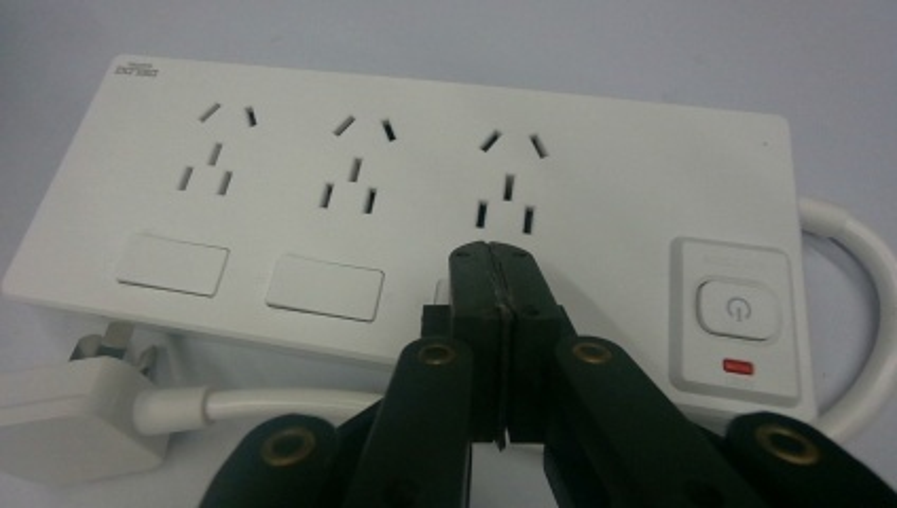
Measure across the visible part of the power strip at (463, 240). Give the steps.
Real span: about 21.0 cm
Opposite edges: (45, 198), (800, 274)
Span in pixels = sqrt((800 - 45)^2 + (274 - 198)^2) = 759 px
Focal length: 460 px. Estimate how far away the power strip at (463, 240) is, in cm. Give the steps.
Depth = focal length * real span / span in pixels = 460 * 21.0 / 759 = 12.7 cm
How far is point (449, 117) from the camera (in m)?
0.136
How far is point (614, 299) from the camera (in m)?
0.114
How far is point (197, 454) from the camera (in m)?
0.131
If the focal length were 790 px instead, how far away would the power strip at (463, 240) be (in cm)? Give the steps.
Depth = focal length * real span / span in pixels = 790 * 21.0 / 759 = 21.9 cm
